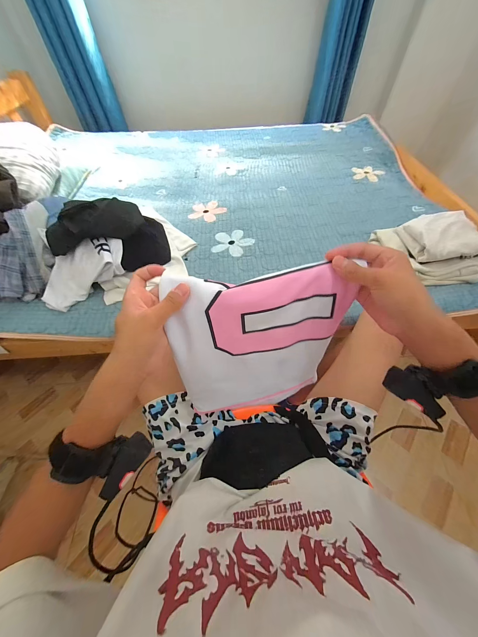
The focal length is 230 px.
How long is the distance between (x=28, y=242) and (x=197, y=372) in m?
0.700

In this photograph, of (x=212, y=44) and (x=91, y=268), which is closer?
(x=91, y=268)

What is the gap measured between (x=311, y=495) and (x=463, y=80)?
2.230 meters

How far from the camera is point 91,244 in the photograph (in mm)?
657

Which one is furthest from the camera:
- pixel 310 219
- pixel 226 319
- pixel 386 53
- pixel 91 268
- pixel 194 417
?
pixel 386 53

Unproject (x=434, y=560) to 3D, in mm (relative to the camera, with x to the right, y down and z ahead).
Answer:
(193, 238, 224)

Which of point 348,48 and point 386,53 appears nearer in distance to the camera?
point 348,48

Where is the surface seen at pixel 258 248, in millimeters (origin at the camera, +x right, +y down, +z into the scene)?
(69, -253, 817)

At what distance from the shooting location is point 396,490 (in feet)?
2.652

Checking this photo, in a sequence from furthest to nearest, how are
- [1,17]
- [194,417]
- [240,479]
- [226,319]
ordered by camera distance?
[1,17] → [194,417] → [240,479] → [226,319]

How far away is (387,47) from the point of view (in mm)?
1422

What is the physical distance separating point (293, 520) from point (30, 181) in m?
1.221

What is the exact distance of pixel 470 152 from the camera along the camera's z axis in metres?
1.439

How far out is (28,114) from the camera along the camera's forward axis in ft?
3.876

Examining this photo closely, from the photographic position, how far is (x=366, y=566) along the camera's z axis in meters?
0.228

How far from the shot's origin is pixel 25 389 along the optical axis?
931 mm

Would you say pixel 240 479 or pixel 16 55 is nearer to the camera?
pixel 240 479

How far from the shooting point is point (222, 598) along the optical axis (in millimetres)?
214

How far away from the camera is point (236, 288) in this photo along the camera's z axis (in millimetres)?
273

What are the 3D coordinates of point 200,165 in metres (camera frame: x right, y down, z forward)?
(-0.199, -0.796, 1.185)

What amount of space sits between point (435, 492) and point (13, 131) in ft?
6.575

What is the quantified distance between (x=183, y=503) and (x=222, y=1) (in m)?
2.348

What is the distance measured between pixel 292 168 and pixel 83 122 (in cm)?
139.5
